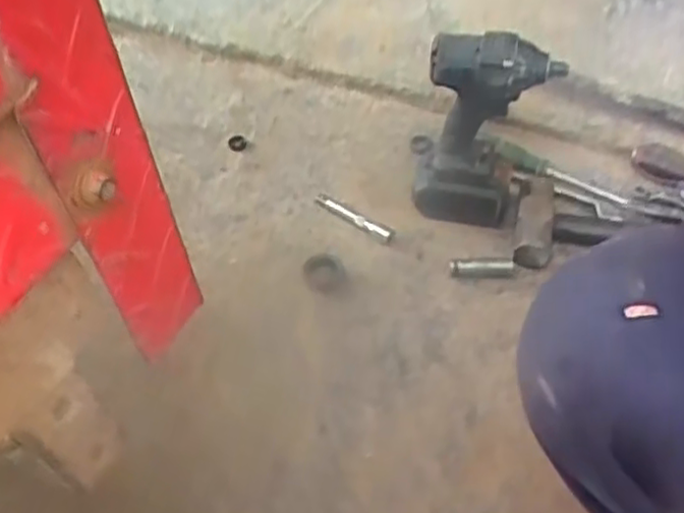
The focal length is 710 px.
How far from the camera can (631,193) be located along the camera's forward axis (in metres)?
0.979

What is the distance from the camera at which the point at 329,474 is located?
2.459ft

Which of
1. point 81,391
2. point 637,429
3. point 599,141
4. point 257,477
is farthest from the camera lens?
point 599,141

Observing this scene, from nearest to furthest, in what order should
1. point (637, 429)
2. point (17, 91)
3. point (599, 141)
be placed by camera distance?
1. point (17, 91)
2. point (637, 429)
3. point (599, 141)

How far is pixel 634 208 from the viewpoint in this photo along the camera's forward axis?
0.947 meters

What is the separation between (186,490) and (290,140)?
0.487 meters

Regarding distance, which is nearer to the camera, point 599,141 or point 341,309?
point 341,309

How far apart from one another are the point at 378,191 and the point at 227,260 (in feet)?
0.785

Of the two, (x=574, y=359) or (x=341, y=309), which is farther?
(x=341, y=309)

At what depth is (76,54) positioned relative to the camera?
0.260 m

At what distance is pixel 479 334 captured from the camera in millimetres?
838

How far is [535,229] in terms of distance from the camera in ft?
2.978

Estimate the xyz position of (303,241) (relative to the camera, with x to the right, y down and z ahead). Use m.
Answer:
(-0.050, -0.019, 0.919)

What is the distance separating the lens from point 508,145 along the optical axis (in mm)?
1018

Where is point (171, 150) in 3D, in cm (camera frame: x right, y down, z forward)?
(-25.3, -15.8, 105.0)

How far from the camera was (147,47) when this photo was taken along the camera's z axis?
1142mm

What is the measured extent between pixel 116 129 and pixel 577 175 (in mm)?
842

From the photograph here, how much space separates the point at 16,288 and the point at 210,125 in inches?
34.04

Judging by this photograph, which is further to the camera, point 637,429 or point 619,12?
point 619,12

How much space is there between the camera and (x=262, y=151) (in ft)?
3.633

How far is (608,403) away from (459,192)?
62.8 centimetres

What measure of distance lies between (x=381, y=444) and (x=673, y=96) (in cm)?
70.7

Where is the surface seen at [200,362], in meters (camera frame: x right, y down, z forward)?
(-0.172, 0.129, 0.859)
